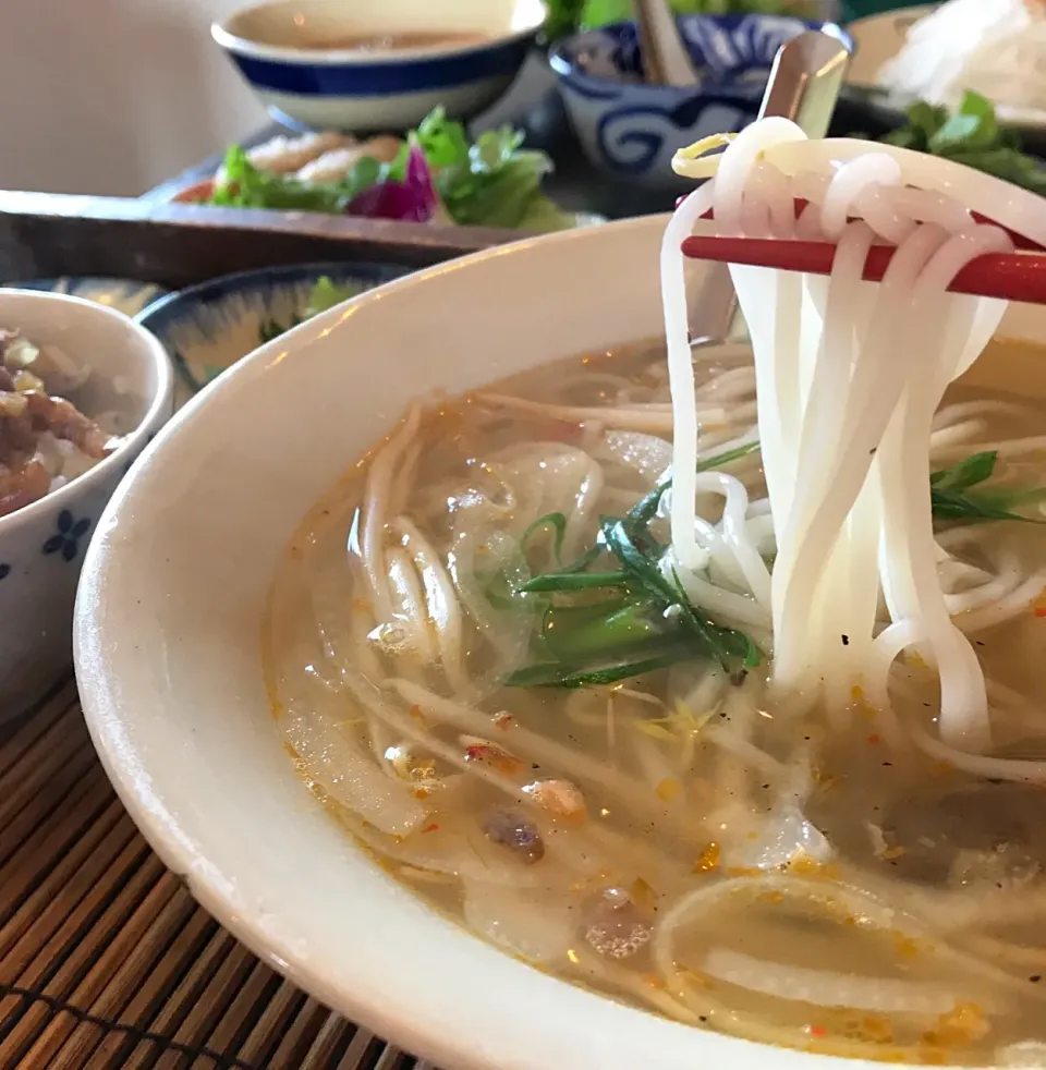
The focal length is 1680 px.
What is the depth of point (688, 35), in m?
0.659
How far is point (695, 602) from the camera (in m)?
0.426
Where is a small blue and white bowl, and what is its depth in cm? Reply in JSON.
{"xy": [669, 111], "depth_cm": 58.4}
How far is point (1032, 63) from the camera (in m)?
0.624
